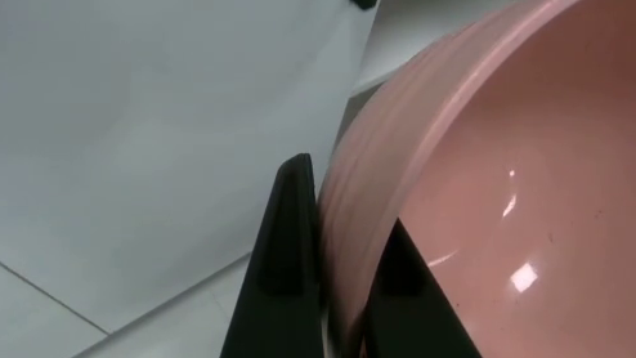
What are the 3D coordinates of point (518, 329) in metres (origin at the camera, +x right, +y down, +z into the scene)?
(0.072, 0.055, 0.155)

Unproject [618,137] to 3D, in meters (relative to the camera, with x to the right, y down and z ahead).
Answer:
(0.097, -0.013, 0.141)

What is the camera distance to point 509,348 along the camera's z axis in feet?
0.499

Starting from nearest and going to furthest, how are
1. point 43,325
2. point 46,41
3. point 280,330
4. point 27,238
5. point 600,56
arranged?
point 280,330, point 600,56, point 46,41, point 27,238, point 43,325

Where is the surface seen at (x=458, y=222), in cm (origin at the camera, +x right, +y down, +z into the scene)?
(4.9, 1.5, 15.2)

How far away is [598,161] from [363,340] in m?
0.118

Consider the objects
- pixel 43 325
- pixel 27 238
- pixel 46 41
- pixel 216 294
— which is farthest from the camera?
pixel 216 294

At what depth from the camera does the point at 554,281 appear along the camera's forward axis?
157mm

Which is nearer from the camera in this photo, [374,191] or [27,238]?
[374,191]

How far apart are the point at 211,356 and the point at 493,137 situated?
0.707 meters

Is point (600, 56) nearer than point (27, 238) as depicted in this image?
Yes

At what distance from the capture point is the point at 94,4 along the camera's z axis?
0.238 m

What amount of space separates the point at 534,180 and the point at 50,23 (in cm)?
25.4

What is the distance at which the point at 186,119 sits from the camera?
0.356m

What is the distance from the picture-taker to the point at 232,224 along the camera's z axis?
22.54 inches

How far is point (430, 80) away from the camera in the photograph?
8.2 centimetres

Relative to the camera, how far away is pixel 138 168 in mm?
365

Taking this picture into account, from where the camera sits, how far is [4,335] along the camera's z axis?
435 millimetres

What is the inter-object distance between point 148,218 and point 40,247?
0.102m

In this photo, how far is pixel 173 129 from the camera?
1.166 ft

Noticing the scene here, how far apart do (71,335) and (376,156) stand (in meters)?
0.603

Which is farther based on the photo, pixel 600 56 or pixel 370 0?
pixel 370 0

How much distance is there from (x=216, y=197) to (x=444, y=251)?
0.376 m
